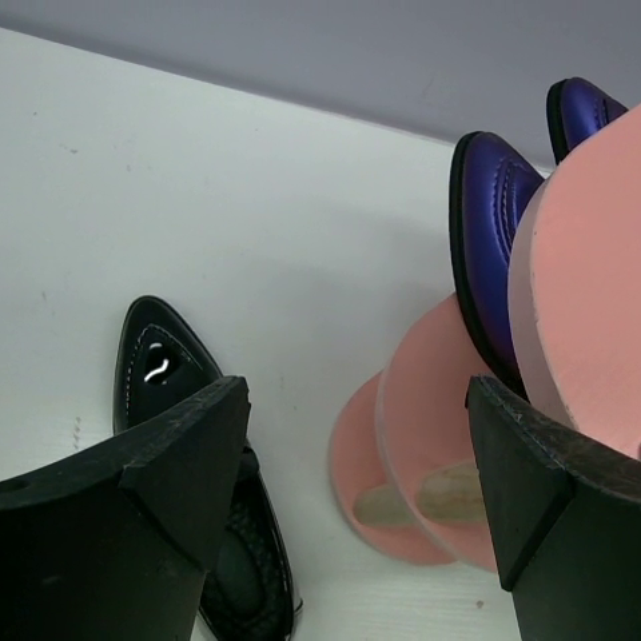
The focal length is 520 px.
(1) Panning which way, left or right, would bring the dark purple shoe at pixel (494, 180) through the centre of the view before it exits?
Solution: Right.
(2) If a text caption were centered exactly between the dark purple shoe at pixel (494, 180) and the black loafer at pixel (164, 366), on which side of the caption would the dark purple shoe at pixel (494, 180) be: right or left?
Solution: Right.
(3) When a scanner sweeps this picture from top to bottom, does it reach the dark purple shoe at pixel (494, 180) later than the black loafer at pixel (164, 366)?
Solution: No.
